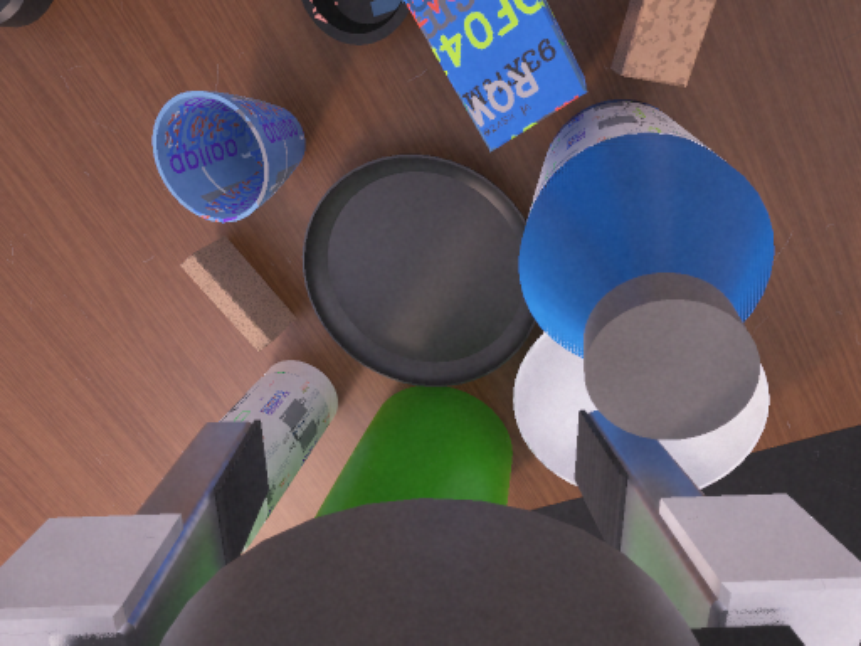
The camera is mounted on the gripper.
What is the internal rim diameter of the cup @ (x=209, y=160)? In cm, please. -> 5
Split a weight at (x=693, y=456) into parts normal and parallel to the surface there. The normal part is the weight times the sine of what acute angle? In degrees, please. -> 45
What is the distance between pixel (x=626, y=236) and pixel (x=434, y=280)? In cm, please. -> 19
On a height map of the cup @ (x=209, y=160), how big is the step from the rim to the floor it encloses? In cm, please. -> 6
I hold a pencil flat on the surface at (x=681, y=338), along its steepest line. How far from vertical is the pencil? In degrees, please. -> 90
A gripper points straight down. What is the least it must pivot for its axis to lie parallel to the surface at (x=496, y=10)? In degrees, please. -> 90
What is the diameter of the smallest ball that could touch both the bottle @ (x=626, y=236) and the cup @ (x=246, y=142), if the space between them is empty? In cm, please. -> 11
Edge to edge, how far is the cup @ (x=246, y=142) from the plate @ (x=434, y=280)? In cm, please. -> 2
